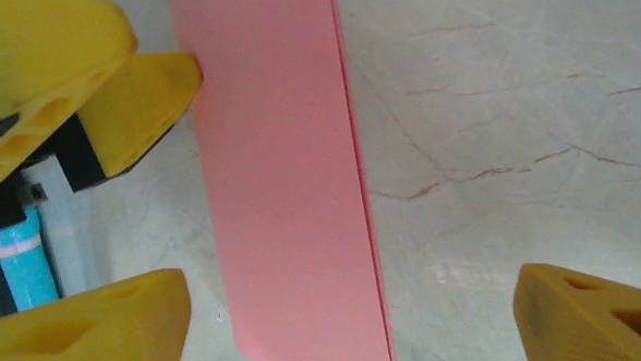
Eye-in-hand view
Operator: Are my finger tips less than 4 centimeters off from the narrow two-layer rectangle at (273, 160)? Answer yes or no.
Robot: No
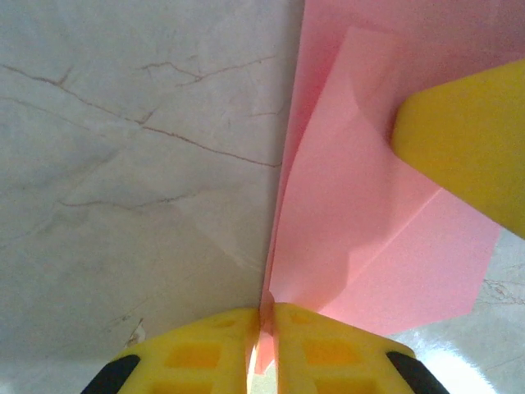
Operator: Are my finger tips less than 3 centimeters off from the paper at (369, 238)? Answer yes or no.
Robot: No
